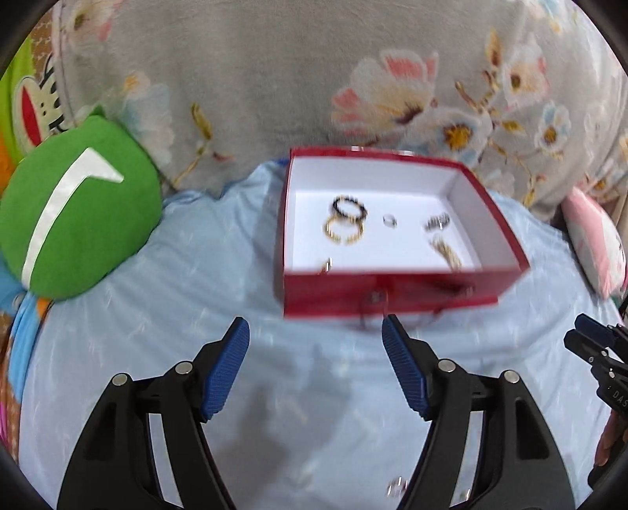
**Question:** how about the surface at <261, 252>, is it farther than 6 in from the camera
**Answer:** Yes

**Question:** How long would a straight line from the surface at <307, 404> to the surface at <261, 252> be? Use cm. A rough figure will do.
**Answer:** The distance is about 21 cm.

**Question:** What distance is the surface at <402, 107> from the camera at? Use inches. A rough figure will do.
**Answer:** 14 in or so.

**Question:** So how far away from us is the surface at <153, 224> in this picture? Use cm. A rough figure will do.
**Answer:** That's 37 cm.

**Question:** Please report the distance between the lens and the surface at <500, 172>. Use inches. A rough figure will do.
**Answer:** Roughly 18 in from the viewpoint.

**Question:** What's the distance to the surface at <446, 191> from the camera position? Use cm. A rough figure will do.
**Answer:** Roughly 43 cm.

